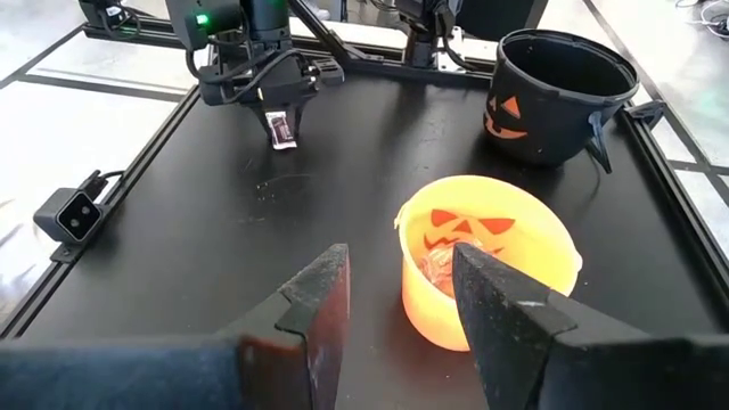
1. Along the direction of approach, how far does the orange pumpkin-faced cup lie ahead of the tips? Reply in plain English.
25.3 cm forward.
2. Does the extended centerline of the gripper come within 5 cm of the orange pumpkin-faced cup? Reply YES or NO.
NO.
